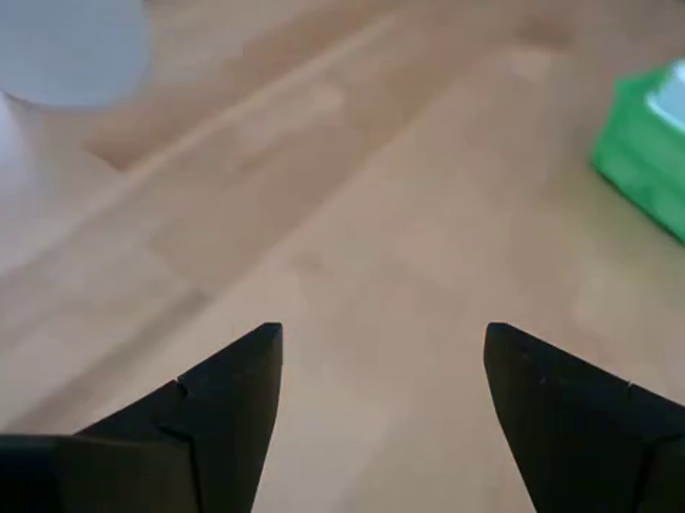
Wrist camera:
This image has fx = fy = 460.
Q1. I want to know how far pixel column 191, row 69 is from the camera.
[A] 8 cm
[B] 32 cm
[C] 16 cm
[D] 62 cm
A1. B

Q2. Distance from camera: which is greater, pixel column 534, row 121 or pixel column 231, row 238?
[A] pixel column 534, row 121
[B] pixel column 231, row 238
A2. A

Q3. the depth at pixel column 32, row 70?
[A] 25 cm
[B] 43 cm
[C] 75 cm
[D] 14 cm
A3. A

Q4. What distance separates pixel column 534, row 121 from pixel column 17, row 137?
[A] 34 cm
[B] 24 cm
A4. A

